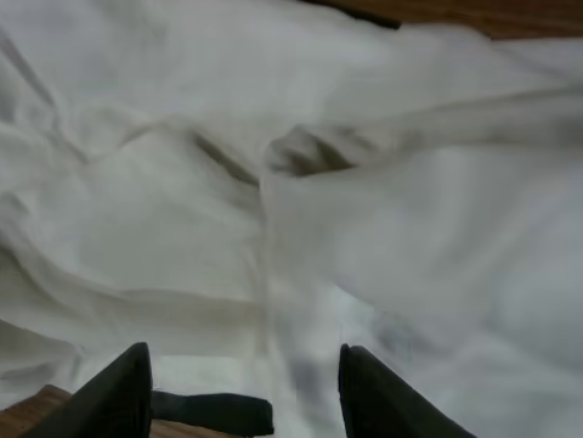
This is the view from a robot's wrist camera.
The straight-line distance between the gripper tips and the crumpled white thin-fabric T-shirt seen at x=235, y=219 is 71 mm.
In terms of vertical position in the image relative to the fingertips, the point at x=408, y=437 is further down.
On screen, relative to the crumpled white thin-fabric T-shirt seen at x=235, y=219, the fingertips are lower.
